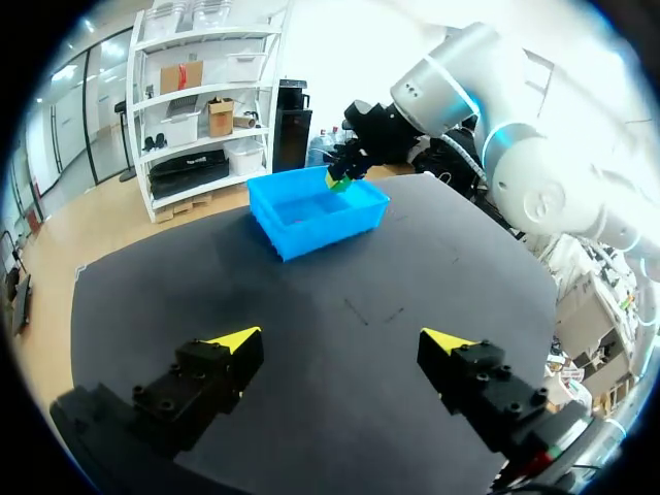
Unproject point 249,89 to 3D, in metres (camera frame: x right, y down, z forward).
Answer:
(-0.826, -1.487, 1.434)

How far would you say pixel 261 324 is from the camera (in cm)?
25.6

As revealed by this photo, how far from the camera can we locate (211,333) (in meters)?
0.23

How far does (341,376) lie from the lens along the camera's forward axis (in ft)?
0.73

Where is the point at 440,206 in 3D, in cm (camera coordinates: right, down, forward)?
(30.9, -14.0, 60.4)

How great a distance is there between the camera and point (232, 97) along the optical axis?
1.39 m

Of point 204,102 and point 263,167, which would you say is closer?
point 204,102

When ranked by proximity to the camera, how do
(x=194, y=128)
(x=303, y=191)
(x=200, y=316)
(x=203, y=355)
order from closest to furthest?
(x=203, y=355) → (x=200, y=316) → (x=303, y=191) → (x=194, y=128)

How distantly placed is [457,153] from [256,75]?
172.3 cm

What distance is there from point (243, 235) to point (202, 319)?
17.3cm

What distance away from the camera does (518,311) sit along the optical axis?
0.34m

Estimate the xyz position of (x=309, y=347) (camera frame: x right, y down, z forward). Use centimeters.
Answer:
(-3.6, 11.5, 24.6)

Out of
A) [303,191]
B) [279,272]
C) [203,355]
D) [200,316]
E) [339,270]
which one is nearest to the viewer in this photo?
[203,355]

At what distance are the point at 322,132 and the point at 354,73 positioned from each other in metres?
0.87

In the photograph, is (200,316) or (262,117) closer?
(200,316)

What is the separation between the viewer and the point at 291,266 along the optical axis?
33.4 centimetres

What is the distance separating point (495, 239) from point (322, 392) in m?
0.64

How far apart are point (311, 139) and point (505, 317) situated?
2282 mm

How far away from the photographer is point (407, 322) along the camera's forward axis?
0.30 meters

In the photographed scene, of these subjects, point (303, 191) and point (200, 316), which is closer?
point (200, 316)

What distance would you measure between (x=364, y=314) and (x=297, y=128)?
1954mm

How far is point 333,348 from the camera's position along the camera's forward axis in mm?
251

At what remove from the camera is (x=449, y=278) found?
0.38 m
